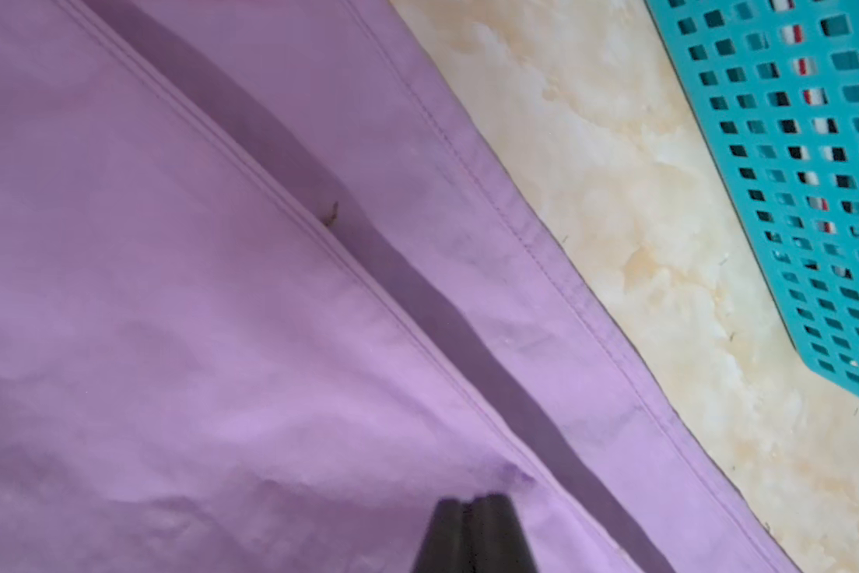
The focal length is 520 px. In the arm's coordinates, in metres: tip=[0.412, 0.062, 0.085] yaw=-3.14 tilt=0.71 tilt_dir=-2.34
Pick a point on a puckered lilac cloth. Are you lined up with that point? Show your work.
Puckered lilac cloth: at (104, 416)
Going straight down, the gripper lands at: (350, 423)
Offset right in the image ≈ -0.058 m
Offset up in the image ≈ 0.013 m
Image right, in the arm's axes = (cos(yaw), sin(yaw)) = (cos(-3.14), sin(-3.14)) = (-1.000, -0.002)
Image up, in the arm's axes = (-sin(yaw), cos(yaw)) = (0.002, -1.000)
Move = offset right * image right + offset up * image up = -0.058 * (-1.000, -0.002) + 0.013 * (0.002, -1.000) = (0.058, -0.013) m
Goal = tip + move = (0.412, 0.062) + (0.058, -0.013) = (0.470, 0.049) m
Length of the move = sqrt(0.058^2 + (-0.013)^2) = 0.059 m
Lined up (within 0.02 m)? 0.059 >= 0.02, so no
